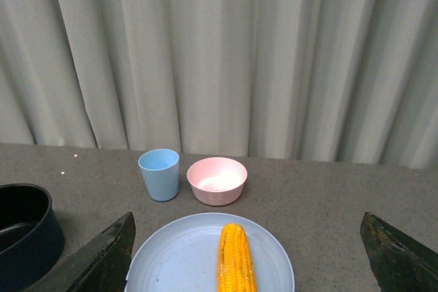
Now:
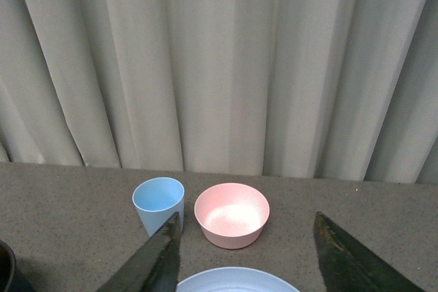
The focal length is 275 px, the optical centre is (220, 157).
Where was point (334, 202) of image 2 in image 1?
[304, 176]
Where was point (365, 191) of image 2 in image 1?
[331, 169]
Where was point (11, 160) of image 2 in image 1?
[36, 143]
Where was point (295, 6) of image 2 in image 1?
[268, 16]
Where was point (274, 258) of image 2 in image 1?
[249, 212]
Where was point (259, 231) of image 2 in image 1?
[239, 192]
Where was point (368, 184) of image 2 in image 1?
[335, 164]
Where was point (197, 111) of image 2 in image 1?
[192, 100]
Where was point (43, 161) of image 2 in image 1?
[63, 144]
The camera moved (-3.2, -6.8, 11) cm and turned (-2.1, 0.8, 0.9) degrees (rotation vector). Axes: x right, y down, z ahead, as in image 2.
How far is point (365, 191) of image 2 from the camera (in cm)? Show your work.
Same point in image 1: (331, 169)
Lens distortion: small
Corrected for the turn = (331, 169) rotated by (2.1, -0.8, -0.9) degrees = (327, 157)
Disparity in x = 327 − 365 = -38 px
Pixels from centre = 327 − 220 = 107 px
Depth = (focal length × move right − pixels from centre × move ahead) ÷ disparity = (275 × (-3.2) − 107 × 11) ÷ (-38) = (-880 − 1177) ÷ (-38) = -2057 ÷ (-38) = 54.1 cm
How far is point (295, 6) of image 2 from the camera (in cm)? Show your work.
Same point in image 1: (268, 16)
Lens distortion: small
Corrected for the turn = (268, 16) rotated by (2.1, -0.8, -0.9) degrees = (263, 3)
Disparity in x = 263 − 295 = -32 px
Pixels from centre = 263 − 220 = 43 px
Depth = (focal length × move right − pixels from centre × move ahead) ÷ disparity = (275 × (-3.2) − 43 × 11) ÷ (-32) = (-880 − 473) ÷ (-32) = -1353 ÷ (-32) = 42.3 cm
